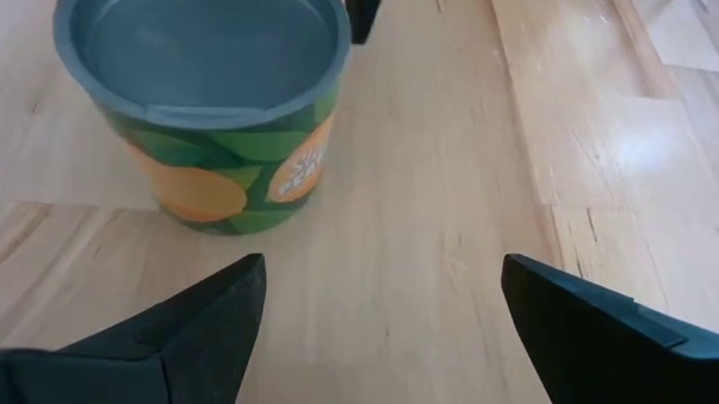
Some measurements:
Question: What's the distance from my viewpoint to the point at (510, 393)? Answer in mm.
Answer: 118 mm

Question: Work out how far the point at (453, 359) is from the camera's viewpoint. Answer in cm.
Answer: 12.0 cm

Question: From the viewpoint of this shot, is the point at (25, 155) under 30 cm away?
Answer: yes

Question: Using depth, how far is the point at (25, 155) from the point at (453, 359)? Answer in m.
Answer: 0.153 m

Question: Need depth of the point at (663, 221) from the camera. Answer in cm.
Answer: 16.0 cm

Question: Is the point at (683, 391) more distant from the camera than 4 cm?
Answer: yes

